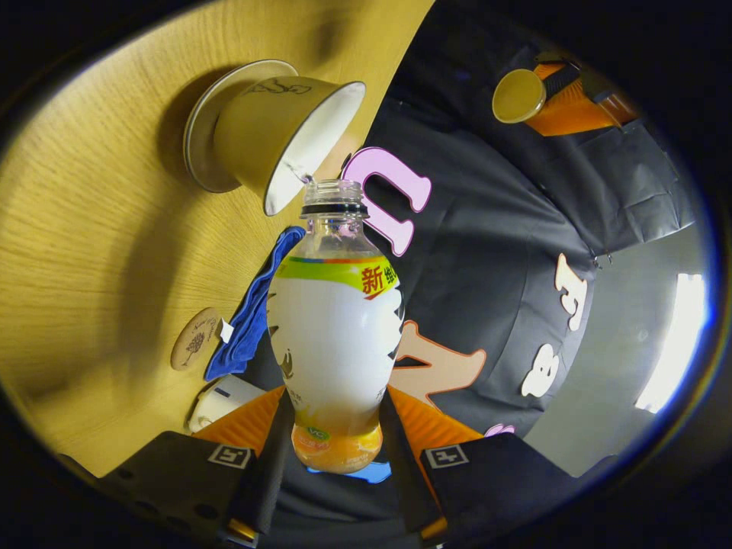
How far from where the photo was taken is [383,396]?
108mm

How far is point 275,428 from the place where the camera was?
0.257ft

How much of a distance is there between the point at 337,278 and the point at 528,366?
0.958 meters

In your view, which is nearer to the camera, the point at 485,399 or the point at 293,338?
the point at 293,338

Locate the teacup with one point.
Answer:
(284,126)

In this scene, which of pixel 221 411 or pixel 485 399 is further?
pixel 485 399

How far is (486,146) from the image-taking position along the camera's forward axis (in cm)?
66.7

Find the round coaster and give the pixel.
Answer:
(194, 338)

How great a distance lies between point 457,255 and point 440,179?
267 mm

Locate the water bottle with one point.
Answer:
[335,336]

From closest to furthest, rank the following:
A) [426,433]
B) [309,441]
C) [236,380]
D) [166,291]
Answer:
[426,433], [309,441], [166,291], [236,380]

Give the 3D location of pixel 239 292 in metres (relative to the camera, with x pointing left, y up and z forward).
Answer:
(0.182, -0.029, 0.320)

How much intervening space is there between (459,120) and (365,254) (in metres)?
0.899

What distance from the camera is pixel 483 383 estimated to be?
0.640 metres

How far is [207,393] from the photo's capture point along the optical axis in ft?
0.998

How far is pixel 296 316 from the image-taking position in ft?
0.266

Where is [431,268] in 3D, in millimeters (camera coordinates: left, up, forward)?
(-185, 21, 675)

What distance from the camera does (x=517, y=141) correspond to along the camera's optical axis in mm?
660

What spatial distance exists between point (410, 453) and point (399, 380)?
0.581 metres

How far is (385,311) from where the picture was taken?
85mm
